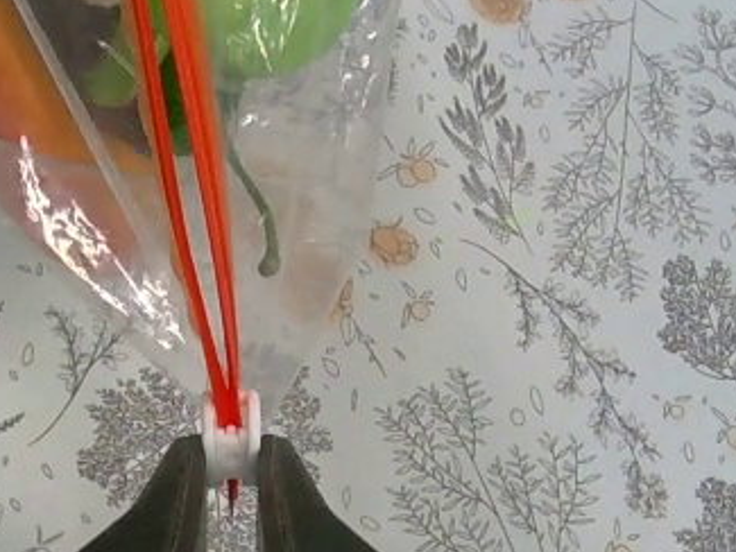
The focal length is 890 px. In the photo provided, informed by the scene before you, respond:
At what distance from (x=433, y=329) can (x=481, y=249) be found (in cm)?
4.3

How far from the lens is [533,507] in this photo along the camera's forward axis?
33.4 cm

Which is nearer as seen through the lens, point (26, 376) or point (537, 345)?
point (26, 376)

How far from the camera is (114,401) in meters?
0.31

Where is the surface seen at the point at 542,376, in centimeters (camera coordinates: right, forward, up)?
(6.7, 35.8, -4.0)

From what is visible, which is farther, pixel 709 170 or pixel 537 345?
pixel 709 170

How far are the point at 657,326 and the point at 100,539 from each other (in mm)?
323

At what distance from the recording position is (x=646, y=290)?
387 mm

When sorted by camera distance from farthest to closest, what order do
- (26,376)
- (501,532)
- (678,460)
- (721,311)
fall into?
(721,311), (678,460), (501,532), (26,376)

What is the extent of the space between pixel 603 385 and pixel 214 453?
259mm

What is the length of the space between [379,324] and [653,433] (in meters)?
0.12

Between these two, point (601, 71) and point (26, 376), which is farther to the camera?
point (601, 71)

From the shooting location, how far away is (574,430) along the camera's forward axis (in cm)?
35.2

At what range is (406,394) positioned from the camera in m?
0.34

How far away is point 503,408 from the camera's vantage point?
34.8 cm

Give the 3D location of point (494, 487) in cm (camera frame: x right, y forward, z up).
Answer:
(4.6, 33.4, -7.9)

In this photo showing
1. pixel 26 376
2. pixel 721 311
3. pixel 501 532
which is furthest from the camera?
pixel 721 311

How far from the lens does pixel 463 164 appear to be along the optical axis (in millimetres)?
391

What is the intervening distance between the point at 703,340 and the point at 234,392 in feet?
0.98

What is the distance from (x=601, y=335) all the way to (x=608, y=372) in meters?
0.01

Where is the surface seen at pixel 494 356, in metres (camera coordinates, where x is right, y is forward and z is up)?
(0.049, 0.357, -0.032)

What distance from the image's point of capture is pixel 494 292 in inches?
14.50

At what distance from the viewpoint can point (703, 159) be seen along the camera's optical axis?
1.393 feet
